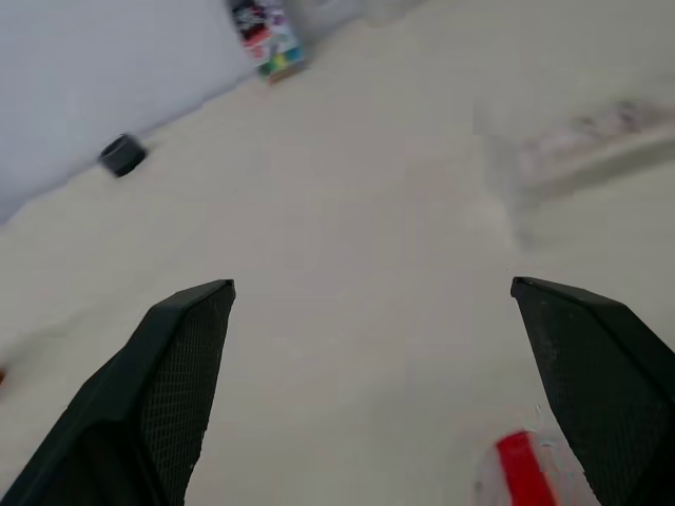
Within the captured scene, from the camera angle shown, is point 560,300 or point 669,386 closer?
point 669,386

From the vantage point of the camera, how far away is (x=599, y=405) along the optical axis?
71mm

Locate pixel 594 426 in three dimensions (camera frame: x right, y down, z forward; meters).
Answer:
(0.046, 0.031, 0.072)

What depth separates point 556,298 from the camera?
8.4 centimetres

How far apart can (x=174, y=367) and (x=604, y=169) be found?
0.240m

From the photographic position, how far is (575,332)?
7.8 cm

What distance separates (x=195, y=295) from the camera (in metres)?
0.084

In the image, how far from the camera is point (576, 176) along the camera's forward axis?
0.745 ft

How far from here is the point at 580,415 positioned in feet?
0.250

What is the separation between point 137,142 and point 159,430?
0.637 meters

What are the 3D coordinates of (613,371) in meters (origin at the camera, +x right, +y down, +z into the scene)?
(0.046, 0.019, 0.067)

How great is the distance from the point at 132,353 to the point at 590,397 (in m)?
0.078

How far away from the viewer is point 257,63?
0.538 meters

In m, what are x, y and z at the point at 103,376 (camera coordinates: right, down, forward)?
(-0.034, 0.019, 0.061)

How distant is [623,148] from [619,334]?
0.204 metres

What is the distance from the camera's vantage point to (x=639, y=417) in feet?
0.203

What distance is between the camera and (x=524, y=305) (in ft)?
0.326

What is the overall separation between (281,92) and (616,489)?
1.764 ft
